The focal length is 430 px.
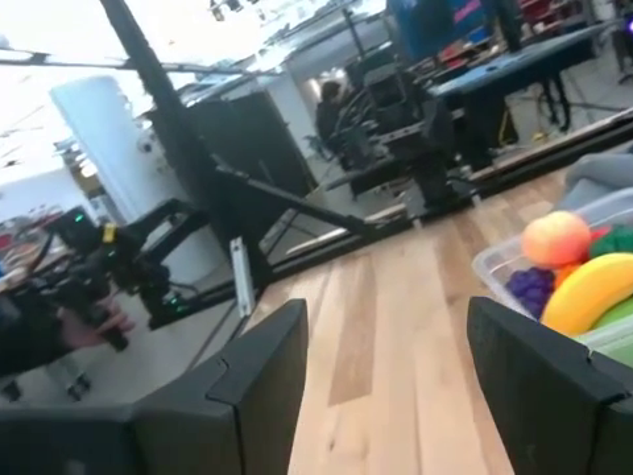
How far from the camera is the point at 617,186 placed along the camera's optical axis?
42.9 centimetres

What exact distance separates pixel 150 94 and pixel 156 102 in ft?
0.048

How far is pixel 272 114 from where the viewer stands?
5.209 m

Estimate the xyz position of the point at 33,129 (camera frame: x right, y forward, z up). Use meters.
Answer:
(-2.787, 4.425, 1.063)

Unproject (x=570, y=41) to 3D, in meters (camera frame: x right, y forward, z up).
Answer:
(0.619, 0.995, 0.478)

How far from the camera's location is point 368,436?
1.140 feet

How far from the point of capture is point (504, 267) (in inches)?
15.04

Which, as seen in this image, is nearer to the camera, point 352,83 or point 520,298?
point 520,298

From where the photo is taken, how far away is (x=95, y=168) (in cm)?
398.5

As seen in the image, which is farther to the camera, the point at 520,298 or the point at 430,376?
the point at 430,376

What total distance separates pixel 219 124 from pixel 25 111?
1.824 m

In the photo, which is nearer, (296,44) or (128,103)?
(128,103)

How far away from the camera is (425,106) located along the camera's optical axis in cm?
53.8

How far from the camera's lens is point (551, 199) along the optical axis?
0.585m

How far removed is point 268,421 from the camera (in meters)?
0.074

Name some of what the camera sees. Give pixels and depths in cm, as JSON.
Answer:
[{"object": "yellow banana", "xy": [598, 290], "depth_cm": 27.4}]

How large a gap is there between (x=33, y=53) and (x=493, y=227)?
379.3 cm

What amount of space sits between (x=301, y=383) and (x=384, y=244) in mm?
652
